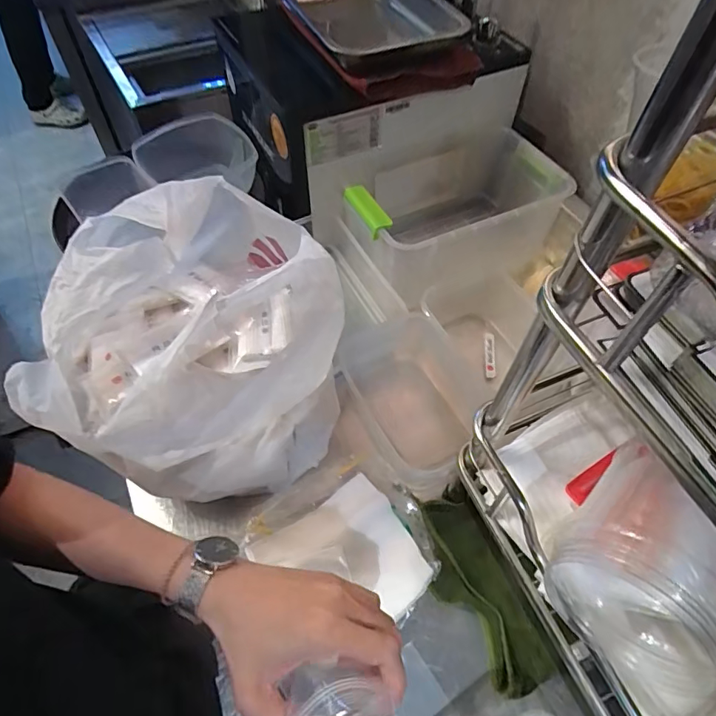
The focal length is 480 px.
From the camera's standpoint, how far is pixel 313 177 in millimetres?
731

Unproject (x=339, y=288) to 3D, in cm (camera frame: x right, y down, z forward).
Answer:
(-1.8, -6.4, 44.2)

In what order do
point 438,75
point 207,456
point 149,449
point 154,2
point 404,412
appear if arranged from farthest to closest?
point 154,2 → point 438,75 → point 404,412 → point 207,456 → point 149,449

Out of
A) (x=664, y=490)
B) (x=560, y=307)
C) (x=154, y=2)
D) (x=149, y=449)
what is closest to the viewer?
(x=560, y=307)

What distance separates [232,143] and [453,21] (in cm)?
43.4

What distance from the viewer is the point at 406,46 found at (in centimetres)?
64.9

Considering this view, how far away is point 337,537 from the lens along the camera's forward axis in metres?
0.51

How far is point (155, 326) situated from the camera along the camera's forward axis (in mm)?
542

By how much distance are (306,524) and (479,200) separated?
649 millimetres

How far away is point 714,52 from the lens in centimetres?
17.6

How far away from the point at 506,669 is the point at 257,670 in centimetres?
29.5

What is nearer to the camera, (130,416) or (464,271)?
(130,416)

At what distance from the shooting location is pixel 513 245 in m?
0.73

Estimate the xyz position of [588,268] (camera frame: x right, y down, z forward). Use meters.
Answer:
(0.128, -0.050, 0.265)

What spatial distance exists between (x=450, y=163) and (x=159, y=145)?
56.9 centimetres

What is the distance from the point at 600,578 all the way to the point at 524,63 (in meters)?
0.73

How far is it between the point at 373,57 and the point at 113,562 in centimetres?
66.2

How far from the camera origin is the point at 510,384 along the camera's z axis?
0.37 m

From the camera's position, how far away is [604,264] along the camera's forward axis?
0.26 meters

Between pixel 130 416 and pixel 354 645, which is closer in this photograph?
pixel 354 645

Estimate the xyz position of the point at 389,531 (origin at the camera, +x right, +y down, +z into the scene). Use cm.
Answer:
(3.5, 19.2, 52.7)

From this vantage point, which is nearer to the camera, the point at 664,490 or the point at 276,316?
the point at 664,490

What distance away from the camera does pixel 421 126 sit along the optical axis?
0.73 meters
